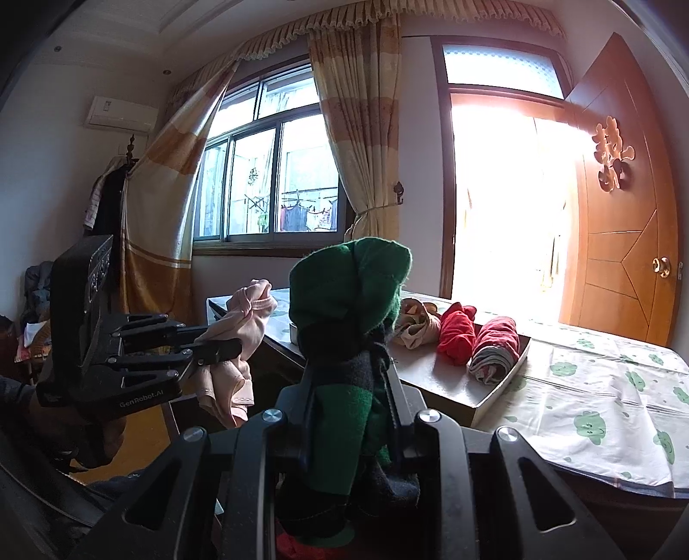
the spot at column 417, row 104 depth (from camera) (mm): 1185
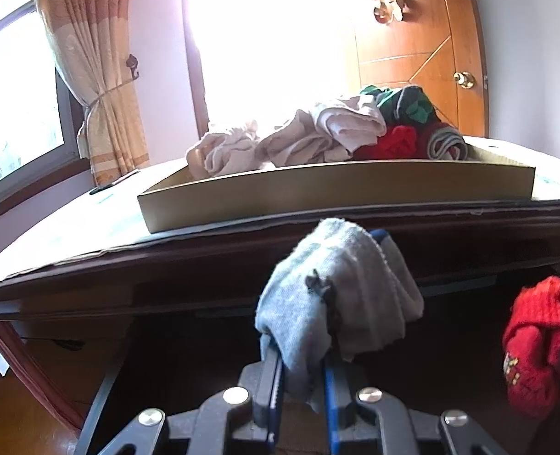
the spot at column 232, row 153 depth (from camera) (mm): 266
